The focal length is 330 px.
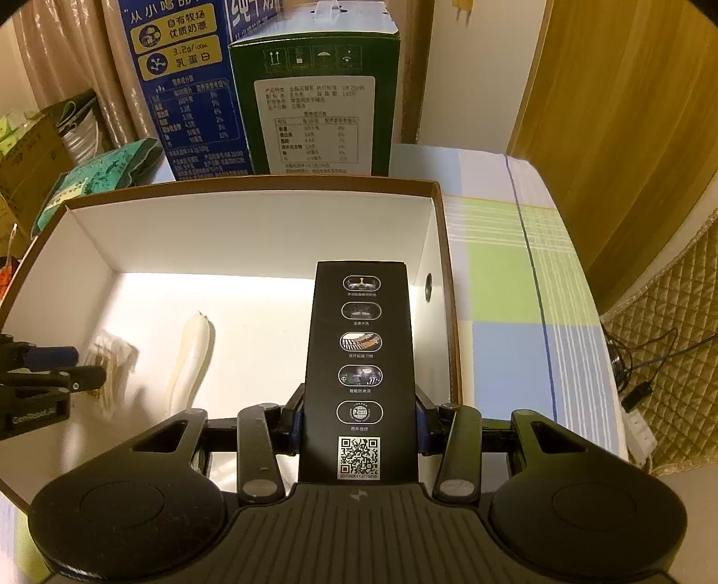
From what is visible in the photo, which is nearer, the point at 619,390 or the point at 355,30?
the point at 355,30

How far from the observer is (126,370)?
254 mm

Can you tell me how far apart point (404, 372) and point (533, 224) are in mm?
332

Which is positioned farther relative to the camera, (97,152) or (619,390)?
(97,152)

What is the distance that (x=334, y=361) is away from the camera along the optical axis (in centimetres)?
12.1

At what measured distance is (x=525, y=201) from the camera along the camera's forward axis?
1.241 feet

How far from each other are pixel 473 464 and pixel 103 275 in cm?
39.3

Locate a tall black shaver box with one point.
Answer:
[359,360]

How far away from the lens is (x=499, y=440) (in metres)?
0.08

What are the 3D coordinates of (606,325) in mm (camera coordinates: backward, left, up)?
(-645, -601, -36)

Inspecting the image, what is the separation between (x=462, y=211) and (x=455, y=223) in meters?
0.02

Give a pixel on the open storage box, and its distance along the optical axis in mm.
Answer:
[442, 252], 184 mm

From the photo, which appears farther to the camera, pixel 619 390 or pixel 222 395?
pixel 619 390

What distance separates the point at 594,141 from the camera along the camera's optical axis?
1.235 feet

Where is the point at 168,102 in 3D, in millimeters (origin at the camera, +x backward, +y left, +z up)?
(-216, 164, 181)

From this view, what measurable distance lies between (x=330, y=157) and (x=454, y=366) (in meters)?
0.21

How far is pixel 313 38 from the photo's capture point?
17.6cm

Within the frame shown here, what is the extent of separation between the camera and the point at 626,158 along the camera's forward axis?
1.264 ft

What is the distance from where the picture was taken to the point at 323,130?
0.806 feet
